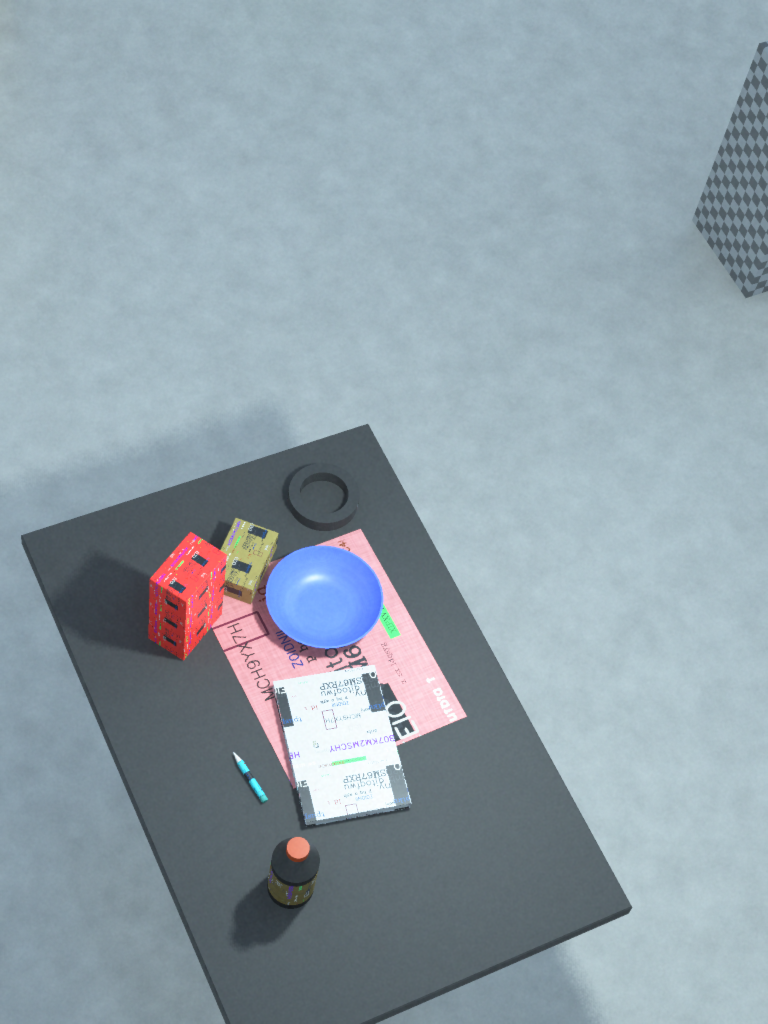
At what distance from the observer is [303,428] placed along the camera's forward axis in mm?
3779

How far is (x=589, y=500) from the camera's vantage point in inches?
148.22

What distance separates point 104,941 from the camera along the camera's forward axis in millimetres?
3172

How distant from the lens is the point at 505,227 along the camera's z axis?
4126 mm

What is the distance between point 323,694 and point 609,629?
1.016m

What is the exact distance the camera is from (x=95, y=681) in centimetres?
272.7

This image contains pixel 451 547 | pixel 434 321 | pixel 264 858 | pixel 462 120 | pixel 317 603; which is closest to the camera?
pixel 264 858

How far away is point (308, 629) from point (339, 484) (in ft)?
0.867

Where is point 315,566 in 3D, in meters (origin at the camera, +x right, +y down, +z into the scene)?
(-0.104, 0.082, 2.852)

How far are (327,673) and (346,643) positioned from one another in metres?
0.052

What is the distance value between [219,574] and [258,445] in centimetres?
108.4

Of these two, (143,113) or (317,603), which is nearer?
(317,603)

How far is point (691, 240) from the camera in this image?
4168 mm

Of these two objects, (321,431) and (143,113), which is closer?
(321,431)

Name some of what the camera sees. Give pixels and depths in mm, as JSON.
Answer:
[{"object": "bottle", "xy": [293, 872], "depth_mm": 2490}, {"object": "bowl", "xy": [324, 596], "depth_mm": 2841}]

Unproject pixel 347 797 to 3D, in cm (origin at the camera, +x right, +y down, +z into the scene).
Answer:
(-5.1, 40.3, 265.6)

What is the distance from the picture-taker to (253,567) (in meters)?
2.806

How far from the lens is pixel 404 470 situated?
12.311ft
